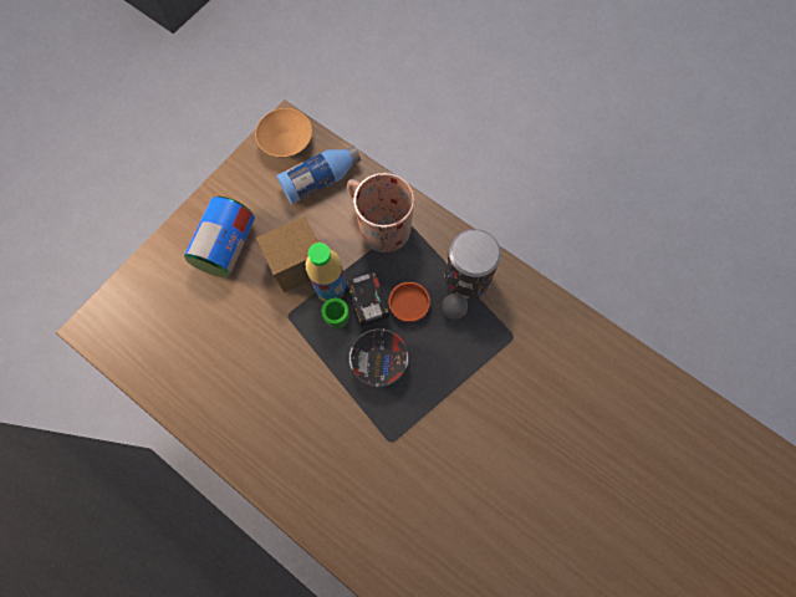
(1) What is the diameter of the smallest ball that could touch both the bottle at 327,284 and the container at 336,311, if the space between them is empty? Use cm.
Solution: about 0.7 cm
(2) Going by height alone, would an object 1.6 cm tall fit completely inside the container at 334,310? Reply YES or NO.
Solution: YES
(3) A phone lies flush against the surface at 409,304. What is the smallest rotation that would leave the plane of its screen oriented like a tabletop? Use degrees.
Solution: about 0°
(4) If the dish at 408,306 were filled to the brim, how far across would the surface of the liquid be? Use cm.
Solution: about 5.9 cm
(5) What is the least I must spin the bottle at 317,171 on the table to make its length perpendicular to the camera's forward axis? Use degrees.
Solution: about 30°
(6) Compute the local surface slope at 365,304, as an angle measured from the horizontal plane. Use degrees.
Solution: about 0°
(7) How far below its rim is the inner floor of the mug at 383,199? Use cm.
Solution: about 10.1 cm
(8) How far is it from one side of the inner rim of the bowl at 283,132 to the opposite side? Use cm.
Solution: about 9.3 cm
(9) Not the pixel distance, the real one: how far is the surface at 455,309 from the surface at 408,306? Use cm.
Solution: about 8.0 cm
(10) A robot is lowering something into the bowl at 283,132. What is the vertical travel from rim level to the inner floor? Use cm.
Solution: about 3.1 cm
